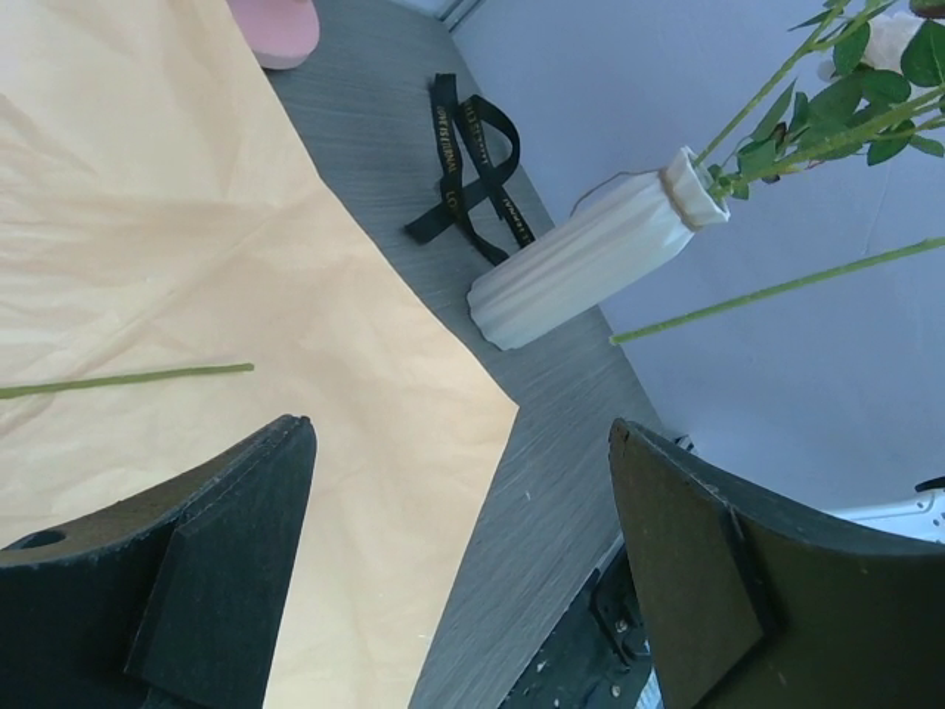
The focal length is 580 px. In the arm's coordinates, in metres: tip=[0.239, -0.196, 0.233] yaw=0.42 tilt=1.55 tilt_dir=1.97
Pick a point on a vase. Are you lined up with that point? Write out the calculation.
Vase: pixel (647, 217)
Spot straight below the gripper: (148, 601)
Error right in the picture: about 0.220 m
Error up in the picture: about 0.293 m
Picture right, in the arm's axes = (cos(yaw), sin(yaw)) = (cos(0.42), sin(0.42)) = (0.913, 0.408)
Picture up, in the arm's axes = (-sin(yaw), cos(yaw)) = (-0.408, 0.913)
Move = error right * picture right + error up * picture up = 0.220 * (0.913, 0.408) + 0.293 * (-0.408, 0.913) = (0.081, 0.357) m
Target = tip + move = (0.239, -0.196) + (0.081, 0.357) = (0.320, 0.161) m
Distance to move = sqrt(0.081^2 + 0.357^2) = 0.366 m
Lined up (within 0.02 m)? 0.366 >= 0.02, so no
